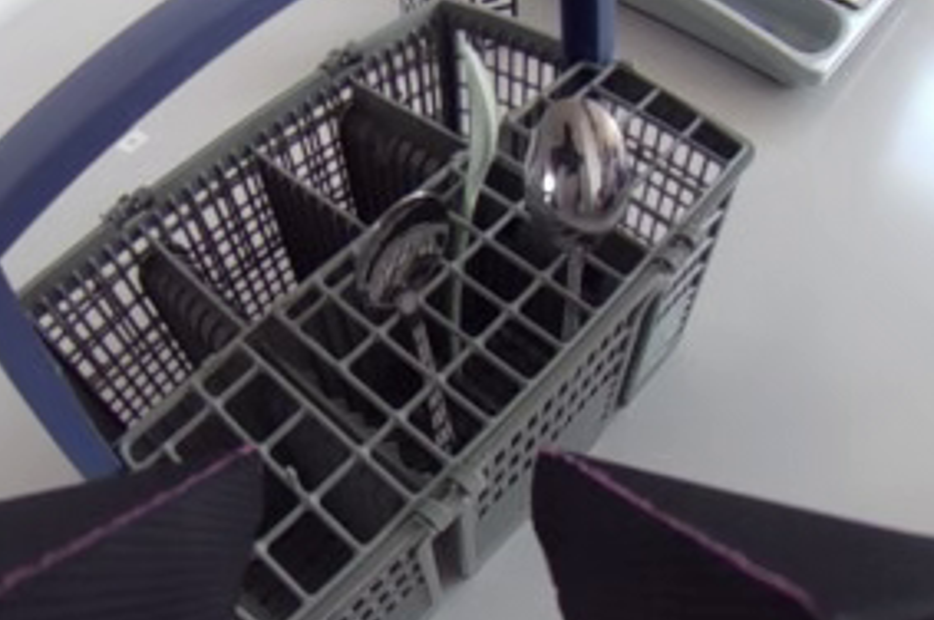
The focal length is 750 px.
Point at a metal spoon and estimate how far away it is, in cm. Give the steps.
Location: (579, 163)
Opposite edges: (525, 169), (619, 217)
Size in pixels = sqrt((619 - 525)**2 + (217 - 169)**2) = 106 px
Real size ~ 2.9 cm
Distance = focal length * real size / size in pixels = 750 * 2.9 / 106 = 20.5 cm
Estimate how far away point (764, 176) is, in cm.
38.0
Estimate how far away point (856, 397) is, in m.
0.295
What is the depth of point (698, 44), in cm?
45.4
